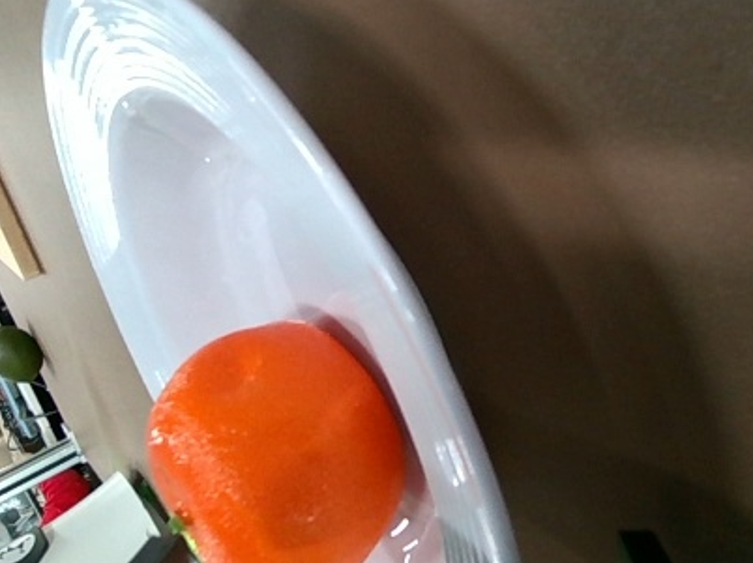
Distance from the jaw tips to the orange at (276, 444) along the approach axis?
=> 1.0 centimetres
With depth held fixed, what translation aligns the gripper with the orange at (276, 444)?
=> 3.1 centimetres to the left, 2.0 centimetres up
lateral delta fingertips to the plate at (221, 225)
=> 6.0 centimetres to the left
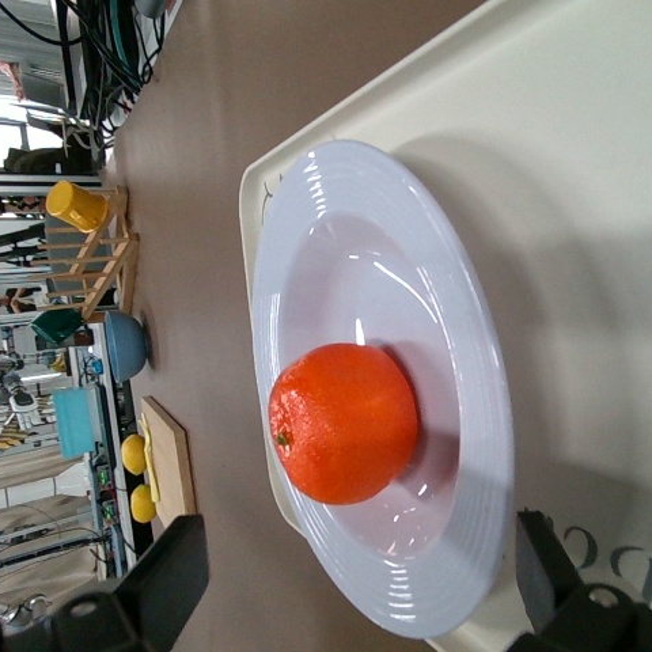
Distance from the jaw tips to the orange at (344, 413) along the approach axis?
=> 5.9 centimetres
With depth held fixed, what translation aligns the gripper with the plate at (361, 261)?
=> 0.6 centimetres to the left, 8.1 centimetres up
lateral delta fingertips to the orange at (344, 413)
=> 1.1 centimetres to the left
